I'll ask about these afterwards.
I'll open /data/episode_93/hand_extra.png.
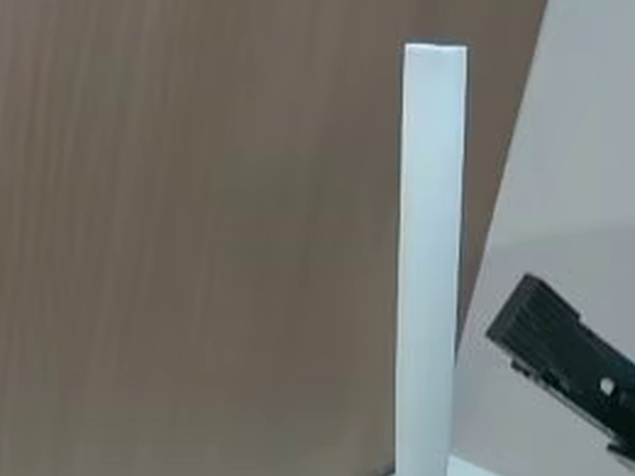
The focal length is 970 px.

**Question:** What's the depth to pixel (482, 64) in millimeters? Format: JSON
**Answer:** {"value_mm": 703}

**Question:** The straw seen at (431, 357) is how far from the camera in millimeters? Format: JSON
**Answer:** {"value_mm": 144}

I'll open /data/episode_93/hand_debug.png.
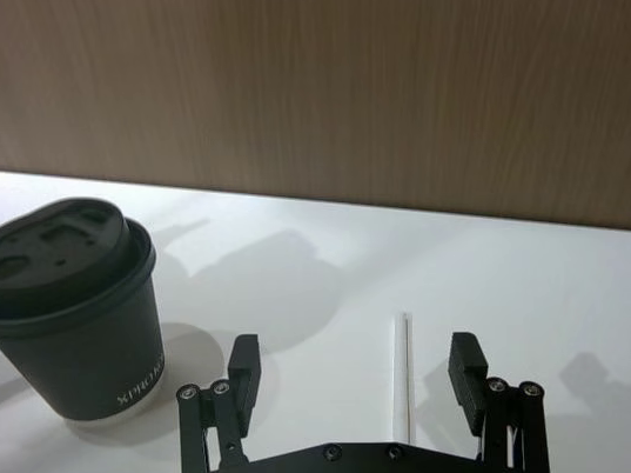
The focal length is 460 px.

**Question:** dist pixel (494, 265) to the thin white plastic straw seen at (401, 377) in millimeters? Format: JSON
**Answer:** {"value_mm": 142}

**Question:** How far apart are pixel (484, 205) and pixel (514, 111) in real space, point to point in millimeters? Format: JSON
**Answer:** {"value_mm": 89}

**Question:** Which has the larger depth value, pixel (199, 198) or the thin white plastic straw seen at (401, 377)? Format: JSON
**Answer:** {"value": "pixel (199, 198)"}

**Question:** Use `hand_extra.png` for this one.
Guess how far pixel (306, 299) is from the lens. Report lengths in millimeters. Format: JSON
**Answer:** {"value_mm": 594}

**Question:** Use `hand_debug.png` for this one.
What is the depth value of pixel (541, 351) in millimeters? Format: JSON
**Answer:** {"value_mm": 293}

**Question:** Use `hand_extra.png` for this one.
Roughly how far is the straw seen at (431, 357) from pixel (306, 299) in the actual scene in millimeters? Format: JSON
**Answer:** {"value_mm": 451}

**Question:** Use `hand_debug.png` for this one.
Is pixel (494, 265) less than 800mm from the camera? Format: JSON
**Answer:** {"value": true}

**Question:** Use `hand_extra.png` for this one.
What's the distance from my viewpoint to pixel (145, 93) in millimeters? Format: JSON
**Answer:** {"value_mm": 429}

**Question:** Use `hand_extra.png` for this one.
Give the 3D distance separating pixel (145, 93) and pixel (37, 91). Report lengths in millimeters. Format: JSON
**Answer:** {"value_mm": 59}

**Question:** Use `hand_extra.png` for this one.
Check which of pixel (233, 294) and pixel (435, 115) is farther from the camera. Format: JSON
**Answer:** {"value": "pixel (233, 294)"}

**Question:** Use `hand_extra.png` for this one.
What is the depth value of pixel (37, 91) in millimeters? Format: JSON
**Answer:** {"value_mm": 380}

